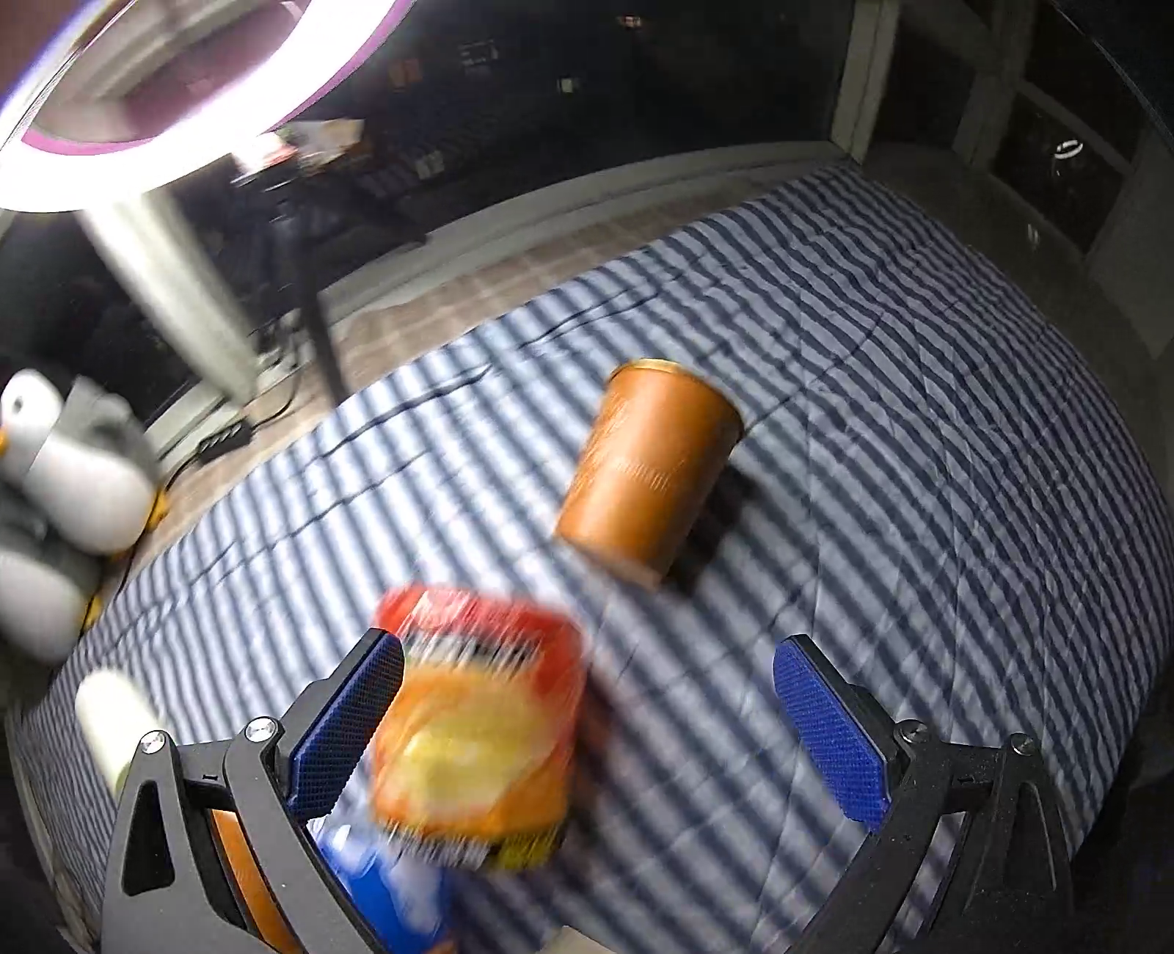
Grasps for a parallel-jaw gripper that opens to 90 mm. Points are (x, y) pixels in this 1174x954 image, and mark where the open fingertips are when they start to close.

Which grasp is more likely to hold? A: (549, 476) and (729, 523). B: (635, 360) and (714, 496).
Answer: A

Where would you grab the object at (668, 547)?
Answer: [[562, 452], [734, 504]]

